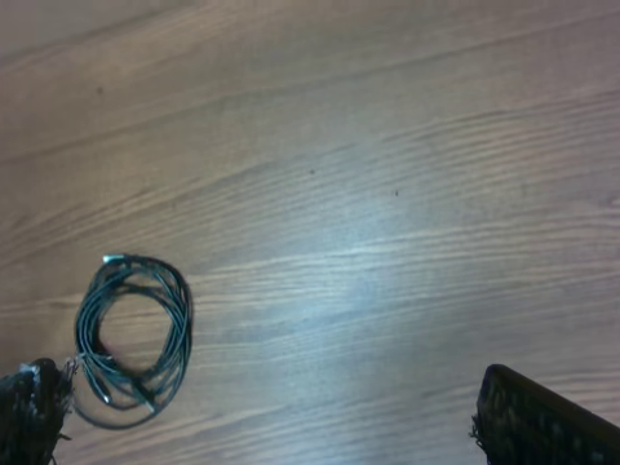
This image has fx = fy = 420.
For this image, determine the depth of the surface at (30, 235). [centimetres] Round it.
Approx. 54 cm
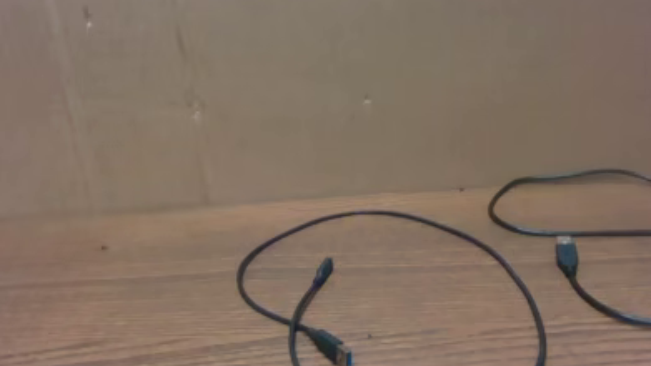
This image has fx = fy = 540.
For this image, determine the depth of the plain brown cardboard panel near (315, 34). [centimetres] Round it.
Approx. 58 cm
